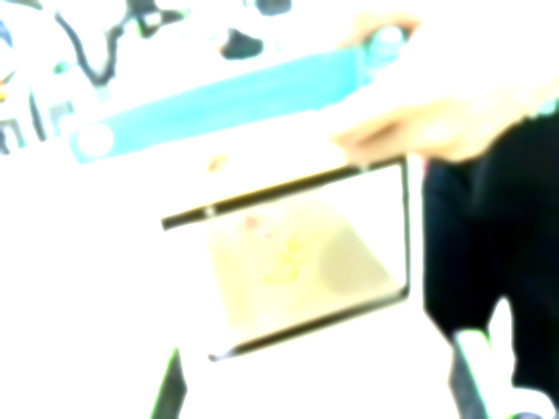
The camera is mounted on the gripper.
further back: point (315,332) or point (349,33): Point (315,332)
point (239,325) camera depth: 493 mm
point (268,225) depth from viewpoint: 639 mm
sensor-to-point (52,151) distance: 1122 mm
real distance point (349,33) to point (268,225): 432 mm
